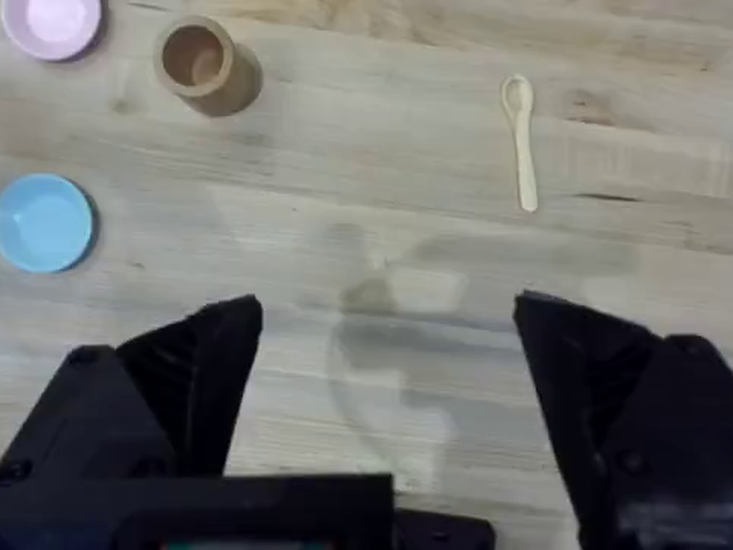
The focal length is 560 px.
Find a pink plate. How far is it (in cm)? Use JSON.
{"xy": [49, 25], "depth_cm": 44.9}
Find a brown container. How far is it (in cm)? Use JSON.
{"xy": [209, 69], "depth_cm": 43.8}
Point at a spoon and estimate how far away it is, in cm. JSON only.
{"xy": [518, 90], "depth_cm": 45.9}
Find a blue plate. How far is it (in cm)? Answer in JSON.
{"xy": [43, 211], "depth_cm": 45.1}
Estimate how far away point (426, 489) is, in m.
0.464
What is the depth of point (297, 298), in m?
0.459
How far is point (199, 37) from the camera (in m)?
0.411
